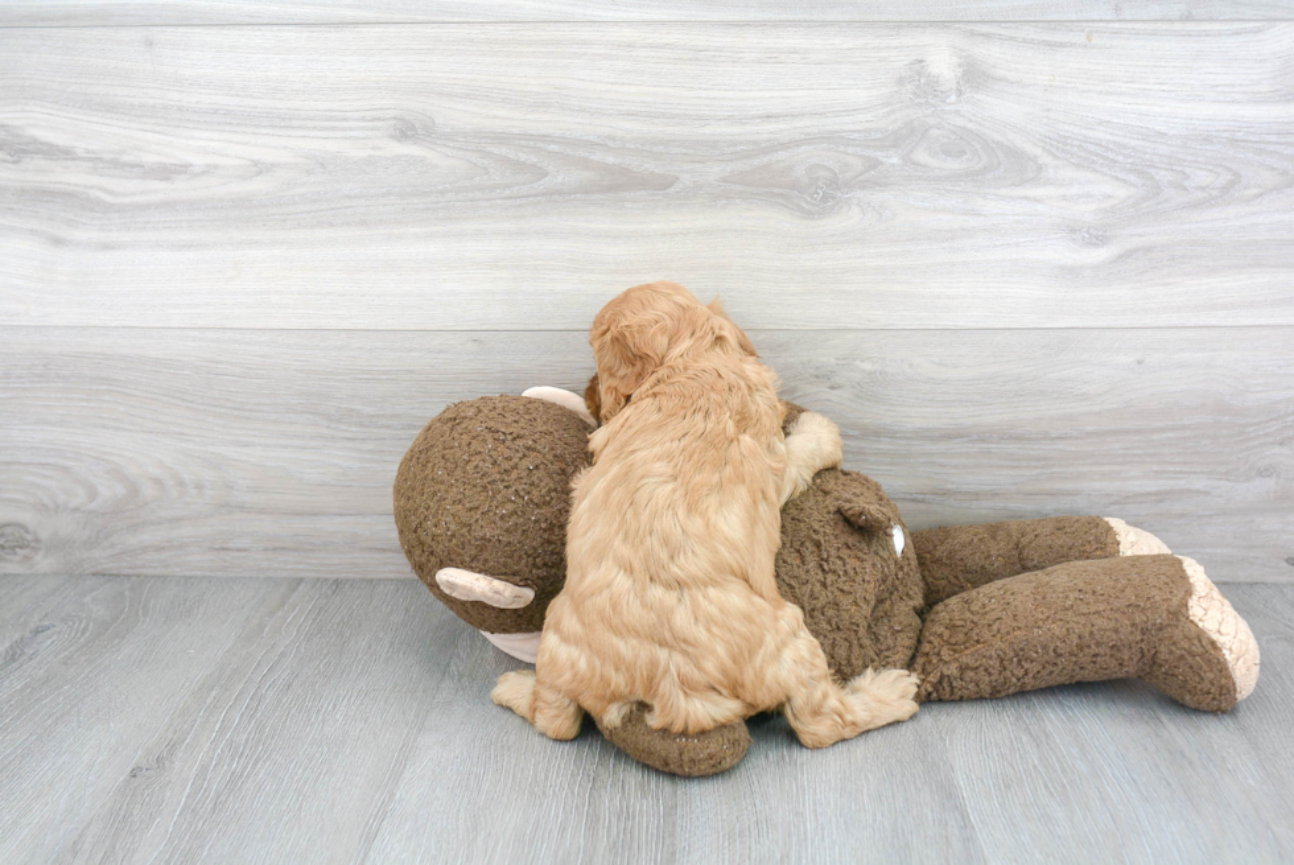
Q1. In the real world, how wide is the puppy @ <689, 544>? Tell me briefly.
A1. Around 13.9 centimeters, I'd say.

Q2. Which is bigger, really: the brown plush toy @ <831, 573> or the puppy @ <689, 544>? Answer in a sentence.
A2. It'd be the brown plush toy.

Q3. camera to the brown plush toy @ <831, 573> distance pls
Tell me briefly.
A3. Approximately 85.7 centimeters.

